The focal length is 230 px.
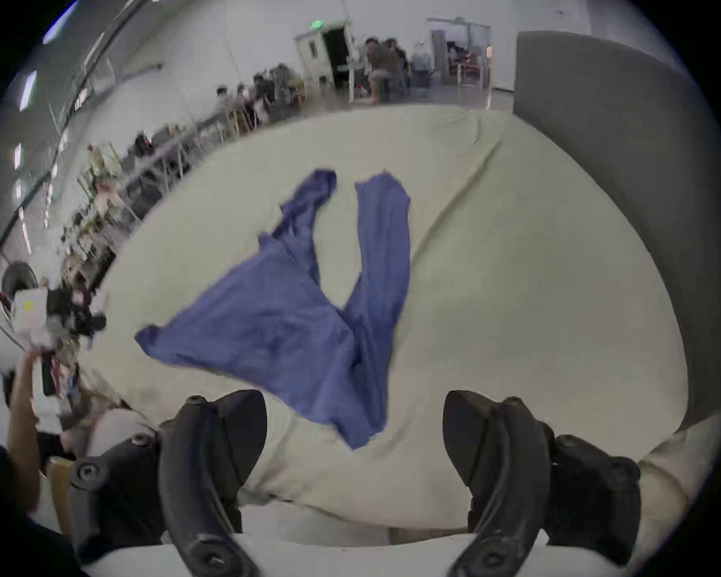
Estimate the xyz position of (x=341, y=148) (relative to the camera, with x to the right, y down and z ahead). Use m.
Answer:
(-0.058, -0.446, 0.628)

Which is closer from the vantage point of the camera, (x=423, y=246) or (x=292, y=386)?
(x=292, y=386)

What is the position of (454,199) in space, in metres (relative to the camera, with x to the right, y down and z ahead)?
(0.182, -0.171, 0.391)

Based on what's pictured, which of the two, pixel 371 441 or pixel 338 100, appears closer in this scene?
pixel 371 441

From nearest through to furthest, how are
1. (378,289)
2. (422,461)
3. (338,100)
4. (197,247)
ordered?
(422,461), (378,289), (197,247), (338,100)

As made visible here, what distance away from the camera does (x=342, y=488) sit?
179mm

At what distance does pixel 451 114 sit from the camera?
30.08 inches

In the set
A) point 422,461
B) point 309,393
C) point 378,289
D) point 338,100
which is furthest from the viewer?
point 338,100

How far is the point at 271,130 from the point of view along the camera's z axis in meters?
1.053

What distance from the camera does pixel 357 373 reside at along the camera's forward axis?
24.7 cm

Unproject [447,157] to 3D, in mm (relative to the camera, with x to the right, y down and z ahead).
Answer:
(227, -339, 498)

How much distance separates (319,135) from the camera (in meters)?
0.762

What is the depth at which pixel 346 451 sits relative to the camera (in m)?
0.202

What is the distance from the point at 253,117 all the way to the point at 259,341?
5.438 metres

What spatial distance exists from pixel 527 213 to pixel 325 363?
44.3cm

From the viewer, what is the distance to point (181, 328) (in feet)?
1.058

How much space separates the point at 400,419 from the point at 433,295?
6.32 inches

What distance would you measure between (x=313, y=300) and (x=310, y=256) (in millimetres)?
88

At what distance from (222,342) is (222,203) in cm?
50.2

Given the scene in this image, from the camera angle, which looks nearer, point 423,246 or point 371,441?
point 371,441

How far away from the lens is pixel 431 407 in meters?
0.213

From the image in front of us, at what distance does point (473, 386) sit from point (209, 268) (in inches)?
20.47

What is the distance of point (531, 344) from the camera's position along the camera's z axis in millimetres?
223
